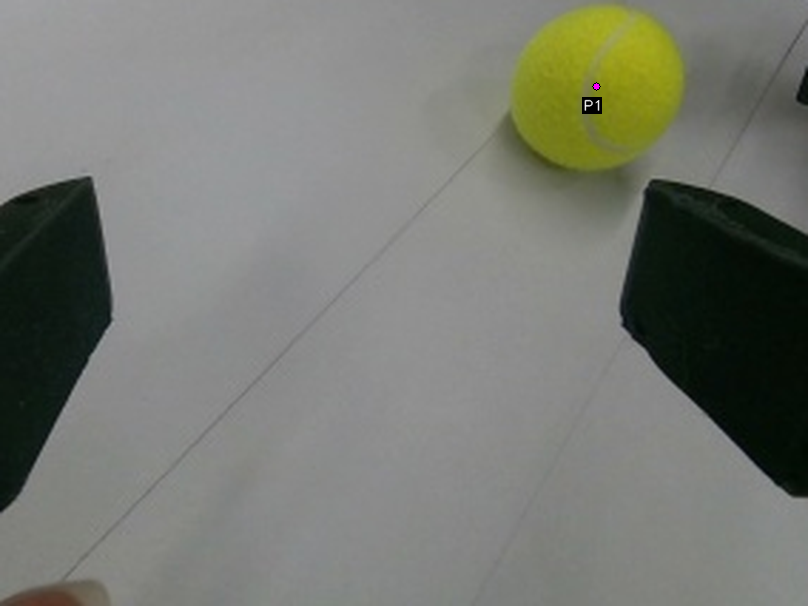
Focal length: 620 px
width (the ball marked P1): 65 mm.
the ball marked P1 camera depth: 232 mm.
